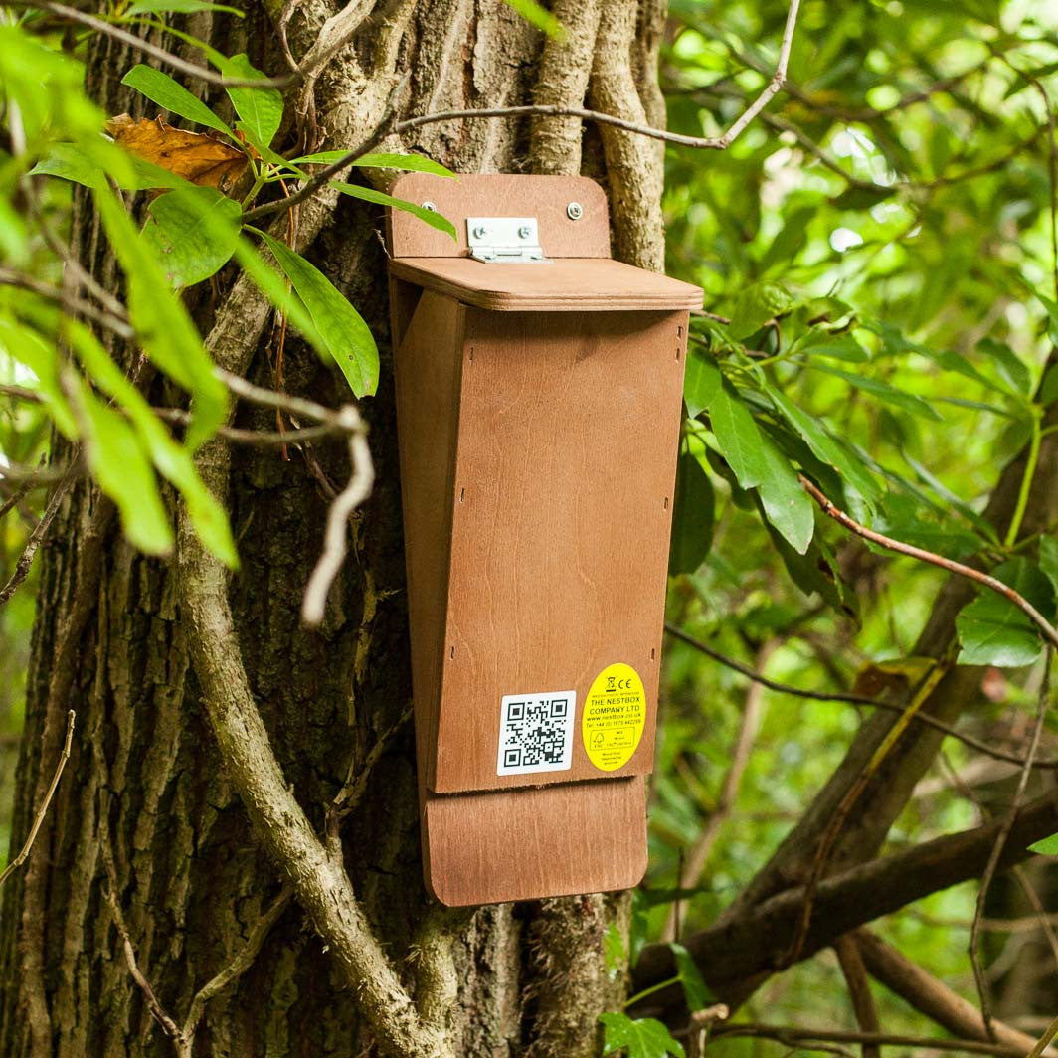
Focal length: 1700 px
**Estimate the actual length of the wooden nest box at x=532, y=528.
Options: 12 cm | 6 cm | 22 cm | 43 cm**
43 cm

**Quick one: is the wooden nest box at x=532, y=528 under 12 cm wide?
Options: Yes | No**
No

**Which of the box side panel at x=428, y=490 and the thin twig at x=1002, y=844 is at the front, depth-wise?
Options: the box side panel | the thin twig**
the box side panel

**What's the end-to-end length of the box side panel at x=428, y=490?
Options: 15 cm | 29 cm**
29 cm

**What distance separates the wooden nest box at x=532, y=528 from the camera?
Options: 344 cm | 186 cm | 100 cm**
100 cm

